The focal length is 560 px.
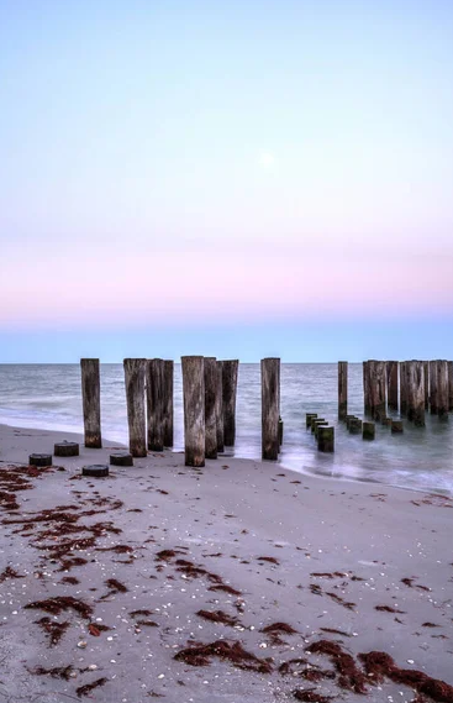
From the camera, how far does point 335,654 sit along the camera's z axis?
133 inches

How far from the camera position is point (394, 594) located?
445 cm

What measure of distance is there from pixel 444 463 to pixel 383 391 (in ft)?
23.6

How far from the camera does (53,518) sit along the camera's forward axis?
5384 millimetres

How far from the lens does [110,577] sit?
4118 mm

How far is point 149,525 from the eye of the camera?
17.8 feet

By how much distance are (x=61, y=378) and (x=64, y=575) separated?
74.9 meters

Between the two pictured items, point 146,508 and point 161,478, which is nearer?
point 146,508

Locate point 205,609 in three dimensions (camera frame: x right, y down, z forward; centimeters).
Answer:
(-14, 173, 375)

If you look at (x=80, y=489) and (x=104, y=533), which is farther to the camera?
(x=80, y=489)

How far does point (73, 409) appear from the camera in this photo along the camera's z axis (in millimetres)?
26376

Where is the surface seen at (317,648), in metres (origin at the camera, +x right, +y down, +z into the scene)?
(0.55, 1.80, 3.41)

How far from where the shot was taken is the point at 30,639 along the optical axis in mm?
3194

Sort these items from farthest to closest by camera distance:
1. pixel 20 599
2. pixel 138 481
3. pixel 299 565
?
1. pixel 138 481
2. pixel 299 565
3. pixel 20 599

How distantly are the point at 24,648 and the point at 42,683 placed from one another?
36 centimetres

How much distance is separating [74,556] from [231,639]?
5.27ft

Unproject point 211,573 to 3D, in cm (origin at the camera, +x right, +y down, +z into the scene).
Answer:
(-11, 172, 434)

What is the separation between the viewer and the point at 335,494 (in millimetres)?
8228

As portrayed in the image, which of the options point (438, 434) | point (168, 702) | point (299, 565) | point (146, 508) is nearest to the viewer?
point (168, 702)

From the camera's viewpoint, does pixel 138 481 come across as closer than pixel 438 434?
Yes

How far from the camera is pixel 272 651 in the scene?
10.9ft

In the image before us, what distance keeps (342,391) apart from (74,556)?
17699 millimetres

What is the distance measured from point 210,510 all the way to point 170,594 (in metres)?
2.40
